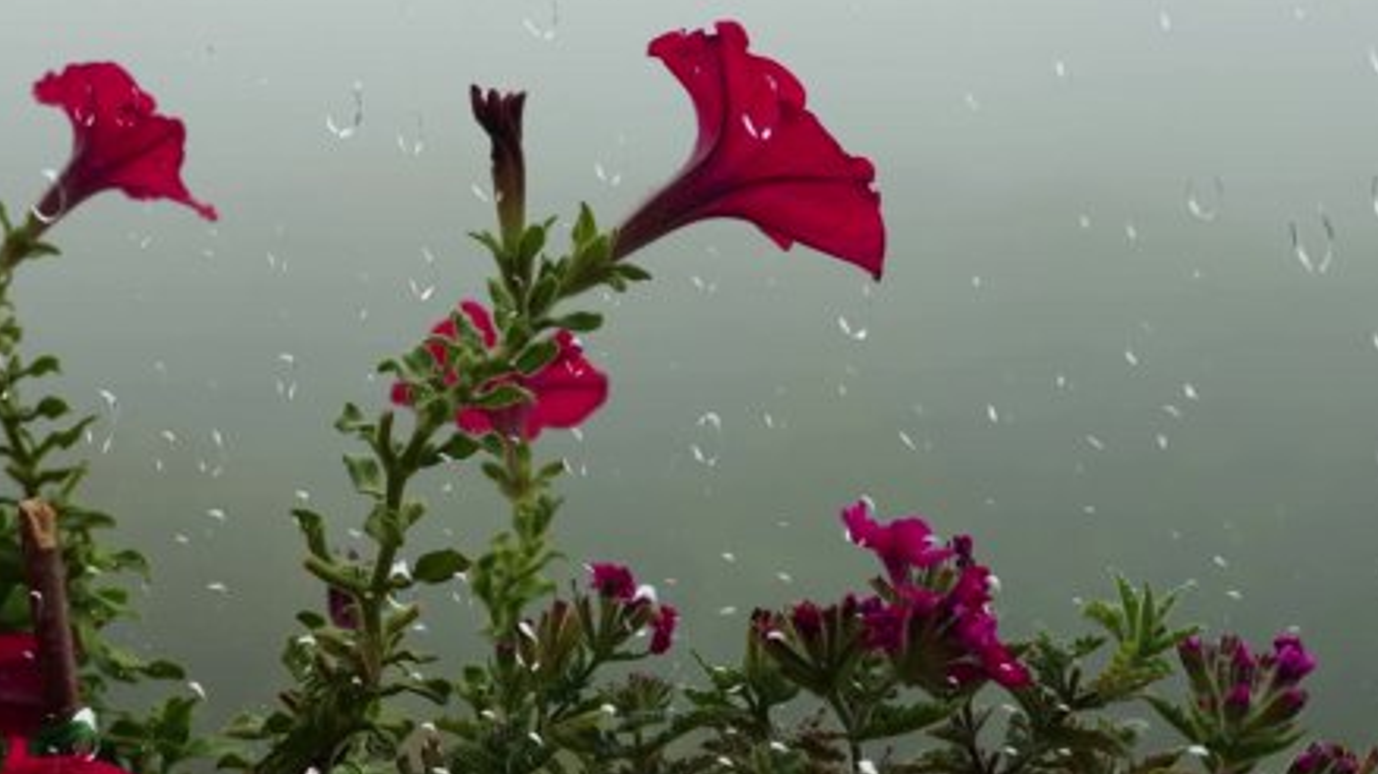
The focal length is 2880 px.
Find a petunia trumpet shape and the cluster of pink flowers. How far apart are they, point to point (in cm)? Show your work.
Petunia trumpet shape: at (759, 158), depth ≈ 66.0 cm
Cluster of pink flowers: at (904, 611), depth ≈ 67.5 cm
Offset in the image plane ≈ 11.1 cm
Depth offset = 67.5 - 66.0 = 1.5 cm
Total distance = sqrt(offset in the image plane^2 + depth offset^2) = sqrt(11.1^2 + 1.5^2) = 11.2 cm
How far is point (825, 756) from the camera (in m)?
0.701
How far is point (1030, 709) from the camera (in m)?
0.699
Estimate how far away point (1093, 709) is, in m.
0.706
